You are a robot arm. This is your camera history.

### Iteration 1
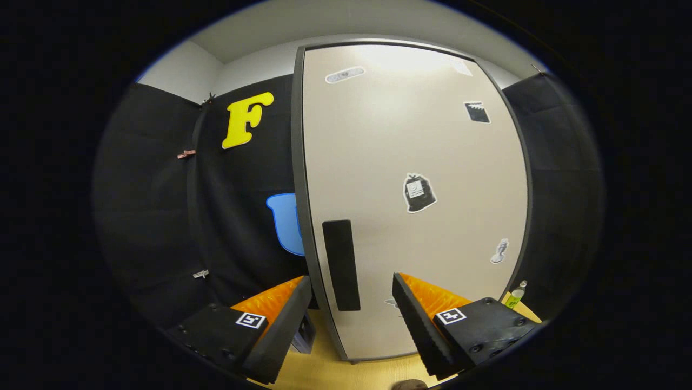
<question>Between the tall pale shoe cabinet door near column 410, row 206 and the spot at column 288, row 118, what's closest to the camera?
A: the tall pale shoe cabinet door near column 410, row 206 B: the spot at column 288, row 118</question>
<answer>A</answer>
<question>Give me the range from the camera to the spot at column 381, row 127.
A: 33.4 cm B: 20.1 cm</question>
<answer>B</answer>
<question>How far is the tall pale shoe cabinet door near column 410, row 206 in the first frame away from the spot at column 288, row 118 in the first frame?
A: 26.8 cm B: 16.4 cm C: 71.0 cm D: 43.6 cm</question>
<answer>C</answer>
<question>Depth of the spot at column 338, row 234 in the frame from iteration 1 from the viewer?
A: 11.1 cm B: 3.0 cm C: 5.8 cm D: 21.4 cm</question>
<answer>D</answer>

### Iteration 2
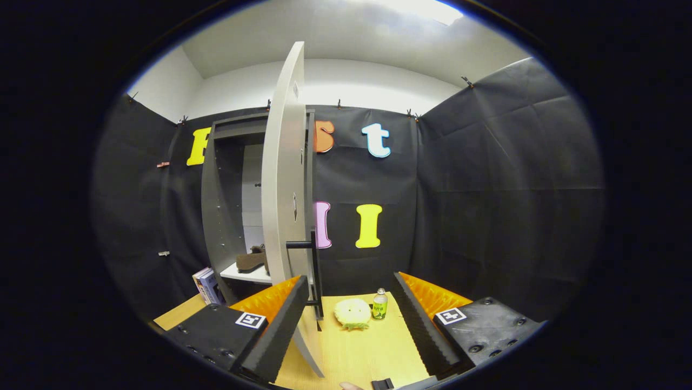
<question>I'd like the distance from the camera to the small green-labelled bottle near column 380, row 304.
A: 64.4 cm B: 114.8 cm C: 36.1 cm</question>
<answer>A</answer>
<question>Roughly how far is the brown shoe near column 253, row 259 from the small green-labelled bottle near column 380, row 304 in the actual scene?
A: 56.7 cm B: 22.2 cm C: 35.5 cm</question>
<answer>A</answer>
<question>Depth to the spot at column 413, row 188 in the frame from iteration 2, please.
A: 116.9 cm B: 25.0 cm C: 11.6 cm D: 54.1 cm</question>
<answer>A</answer>
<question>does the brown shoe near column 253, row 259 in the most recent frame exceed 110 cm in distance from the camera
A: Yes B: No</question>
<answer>B</answer>
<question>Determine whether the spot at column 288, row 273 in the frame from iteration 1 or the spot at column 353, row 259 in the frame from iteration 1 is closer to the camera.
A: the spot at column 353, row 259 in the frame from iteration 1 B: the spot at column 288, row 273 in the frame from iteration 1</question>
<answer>A</answer>
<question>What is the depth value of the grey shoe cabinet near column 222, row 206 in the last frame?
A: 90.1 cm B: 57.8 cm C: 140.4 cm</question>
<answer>B</answer>
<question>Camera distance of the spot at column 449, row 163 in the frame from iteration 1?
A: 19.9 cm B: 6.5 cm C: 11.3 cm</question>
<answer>A</answer>
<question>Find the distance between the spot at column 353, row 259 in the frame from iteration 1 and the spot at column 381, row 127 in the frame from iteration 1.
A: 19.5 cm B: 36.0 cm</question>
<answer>A</answer>
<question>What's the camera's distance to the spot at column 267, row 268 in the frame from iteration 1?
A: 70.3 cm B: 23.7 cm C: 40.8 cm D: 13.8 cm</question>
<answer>A</answer>
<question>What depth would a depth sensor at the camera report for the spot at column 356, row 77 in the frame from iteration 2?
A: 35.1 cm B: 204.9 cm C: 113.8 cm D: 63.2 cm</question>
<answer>C</answer>
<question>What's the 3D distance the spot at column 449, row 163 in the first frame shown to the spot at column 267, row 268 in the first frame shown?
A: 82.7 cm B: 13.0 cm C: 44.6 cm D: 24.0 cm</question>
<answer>A</answer>
